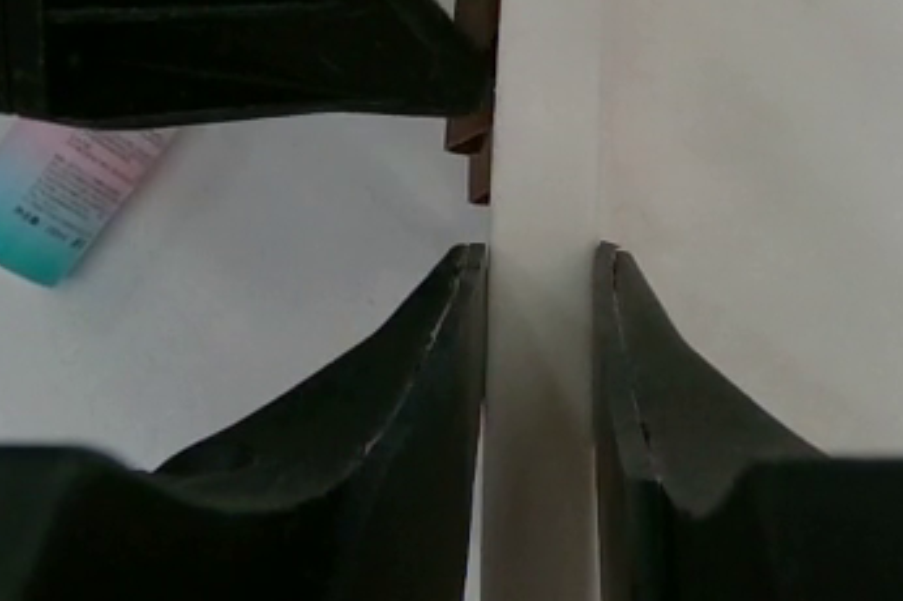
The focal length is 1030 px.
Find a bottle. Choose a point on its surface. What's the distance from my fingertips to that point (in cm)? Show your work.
Where the fingertips would meet: pixel (542, 273), depth ≈ 14.9 cm
Bottle: pixel (50, 199), depth ≈ 34.2 cm
Ahead = object depth − fingertip depth = 34.2 − 14.9 = 19.3 cm
Right of the fingertips ≈ -17.4 cm
Down from the fingertips ≈ -0.3 cm
Straight-line distance = √(ahead² + right² + down²) = √(19.3² + (-17.4)² + (-0.3)²) = 26.0 cm
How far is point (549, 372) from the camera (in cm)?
13.9
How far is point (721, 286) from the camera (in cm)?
15.6
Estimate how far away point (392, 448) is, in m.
0.079
